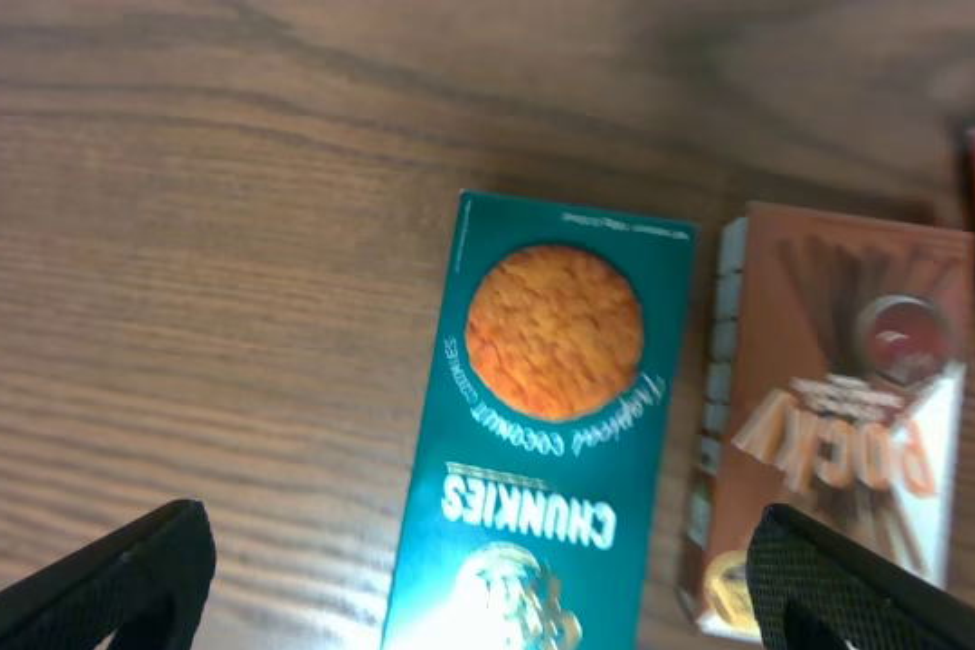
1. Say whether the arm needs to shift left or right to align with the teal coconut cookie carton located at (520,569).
For the teal coconut cookie carton located at (520,569), it's right.
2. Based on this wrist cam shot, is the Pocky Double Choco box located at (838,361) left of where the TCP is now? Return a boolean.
False
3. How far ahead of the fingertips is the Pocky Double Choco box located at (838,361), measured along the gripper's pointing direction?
Around 4.1 inches forward.
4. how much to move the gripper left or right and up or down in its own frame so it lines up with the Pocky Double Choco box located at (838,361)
In gripper coordinates, pointing the fingers straight at the Pocky Double Choco box located at (838,361) calls for a shift of 4.9 inches right and 1.0 inches down.
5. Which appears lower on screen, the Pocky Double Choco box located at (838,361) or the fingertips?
The fingertips are lower in the picture.
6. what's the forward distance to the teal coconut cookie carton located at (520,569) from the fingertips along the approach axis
2.4 inches.
